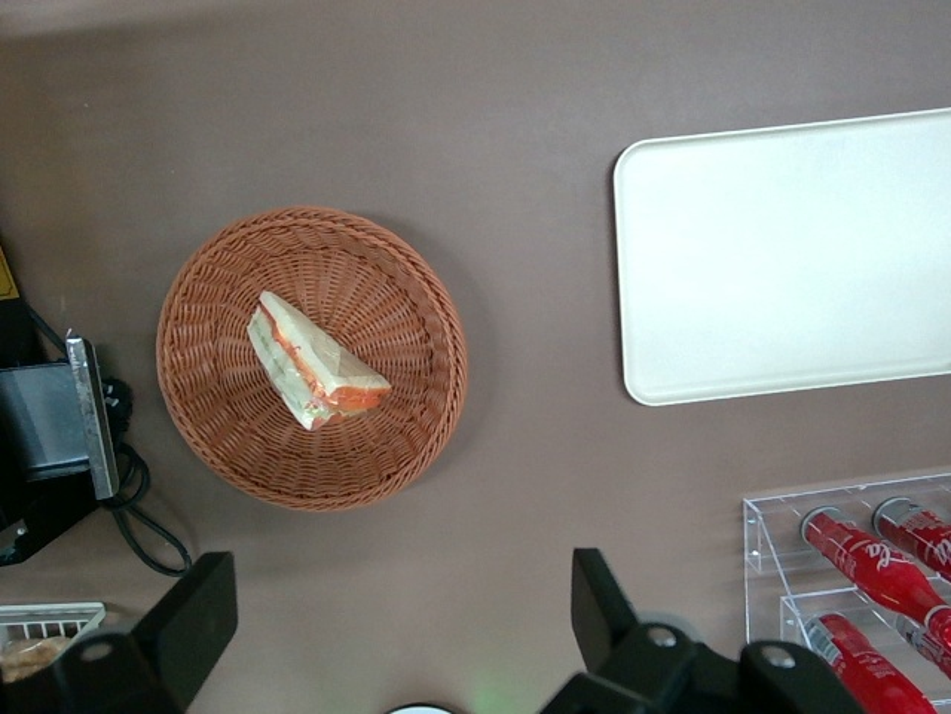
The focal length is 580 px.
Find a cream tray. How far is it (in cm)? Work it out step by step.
Pixel: (788, 253)
Edges: (774, 126), (802, 389)
Size in pixels = √((802 - 774)² + (389 - 126)²) = 264 px
Physical size ≈ 27.0 cm
Distance = focal length · physical size / size in pixels = 580 · 27.0 / 264 = 59.3 cm
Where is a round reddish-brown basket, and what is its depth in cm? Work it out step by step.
Pixel: (201, 432)
Edges: (256, 216), (367, 503)
Size in pixels = √((367 - 256)² + (503 - 216)²) = 308 px
Physical size ≈ 29.0 cm
Distance = focal length · physical size / size in pixels = 580 · 29.0 / 308 = 54.6 cm
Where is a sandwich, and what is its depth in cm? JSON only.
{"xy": [312, 365], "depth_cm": 48.5}
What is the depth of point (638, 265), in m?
0.579
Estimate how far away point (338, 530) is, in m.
0.641
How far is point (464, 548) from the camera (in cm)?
64.9
